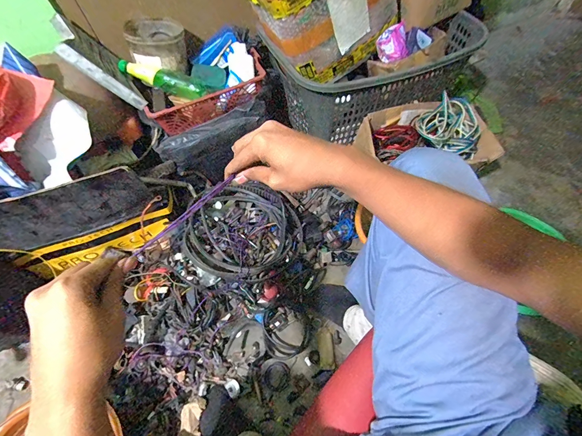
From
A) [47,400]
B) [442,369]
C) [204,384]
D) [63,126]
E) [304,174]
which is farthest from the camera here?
[204,384]

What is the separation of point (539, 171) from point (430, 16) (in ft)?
1.87

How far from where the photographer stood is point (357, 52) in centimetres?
82.8

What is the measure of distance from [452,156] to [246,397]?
646 millimetres

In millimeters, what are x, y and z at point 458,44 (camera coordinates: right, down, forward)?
(485, -502, 887)

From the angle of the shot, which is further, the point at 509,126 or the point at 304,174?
the point at 509,126

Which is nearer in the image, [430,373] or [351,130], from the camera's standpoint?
[430,373]

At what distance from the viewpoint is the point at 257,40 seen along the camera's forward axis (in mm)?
867

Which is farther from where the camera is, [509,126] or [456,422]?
[509,126]

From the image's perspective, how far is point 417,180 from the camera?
0.35 m

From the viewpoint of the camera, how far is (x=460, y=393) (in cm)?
38.3

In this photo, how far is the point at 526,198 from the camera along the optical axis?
3.054ft

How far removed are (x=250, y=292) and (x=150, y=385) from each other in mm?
302

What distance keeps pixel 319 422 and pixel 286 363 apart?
217 mm

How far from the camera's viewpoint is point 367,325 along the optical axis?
65.6 centimetres

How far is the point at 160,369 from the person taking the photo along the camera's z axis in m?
0.71

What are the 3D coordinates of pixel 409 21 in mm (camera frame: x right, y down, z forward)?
(335, -556, 868)

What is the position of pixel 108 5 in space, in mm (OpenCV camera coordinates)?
(-452, -529, 762)

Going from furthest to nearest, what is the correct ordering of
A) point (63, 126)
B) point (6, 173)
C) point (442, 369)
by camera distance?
point (63, 126) > point (6, 173) > point (442, 369)

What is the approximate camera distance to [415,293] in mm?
419

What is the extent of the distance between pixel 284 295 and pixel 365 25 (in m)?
0.72

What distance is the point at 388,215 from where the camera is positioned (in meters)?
0.35

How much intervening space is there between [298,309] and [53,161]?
0.64m
